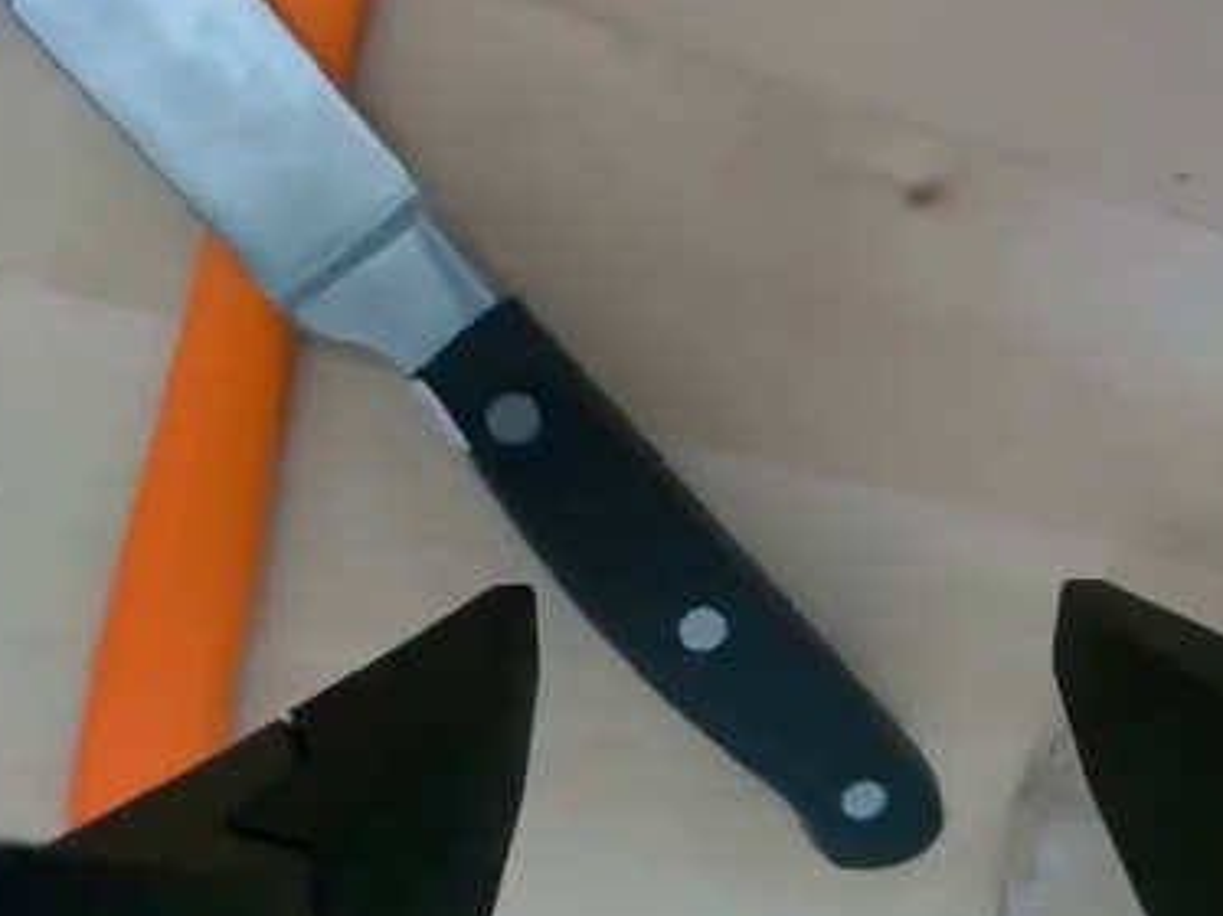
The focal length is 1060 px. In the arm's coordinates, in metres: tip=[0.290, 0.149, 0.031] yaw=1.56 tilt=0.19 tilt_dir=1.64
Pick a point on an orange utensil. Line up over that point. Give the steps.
Orange utensil: at (227, 456)
Where the gripper would land: (734, 519)
Offset right in the image ≈ -0.061 m
Offset up in the image ≈ 0.010 m
Image right, in the arm's axes = (cos(yaw), sin(yaw)) = (cos(1.56), sin(1.56)) = (0.011, 1.000)
Image up, in the arm's axes = (-sin(yaw), cos(yaw)) = (-1.000, 0.011)
Move = offset right × image right + offset up × image up = -0.061 × (0.011, 1.000) + 0.010 × (-1.000, 0.011) = (-0.011, -0.061) m
Goal = tip + move = (0.290, 0.149) + (-0.011, -0.061) = (0.279, 0.088) m
Distance to move = √((-0.011)² + (-0.061)²) = 0.062 m
Lined up to begin with (within 0.02 m)? 0.062 ≥ 0.02, so no
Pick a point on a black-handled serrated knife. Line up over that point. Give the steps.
Black-handled serrated knife: at (622, 541)
Where the gripper would land: (734, 519)
Offset right in the image ≈ -0.015 m
Offset up in the image ≈ 0.001 m
Image right, in the arm's axes = (cos(yaw), sin(yaw)) = (cos(1.56), sin(1.56)) = (0.011, 1.000)
Image up, in the arm's axes = (-sin(yaw), cos(yaw)) = (-1.000, 0.011)
Move = offset right × image right + offset up × image up = -0.015 × (0.011, 1.000) + 0.001 × (-1.000, 0.011) = (-0.001, -0.015) m
Goal = tip + move = (0.290, 0.149) + (-0.001, -0.015) = (0.289, 0.134) m
Distance to move = √((-0.001)² + (-0.015)²) = 0.015 m
Lined up to begin with (within 0.02 m)? 0.015 < 0.02, so yes
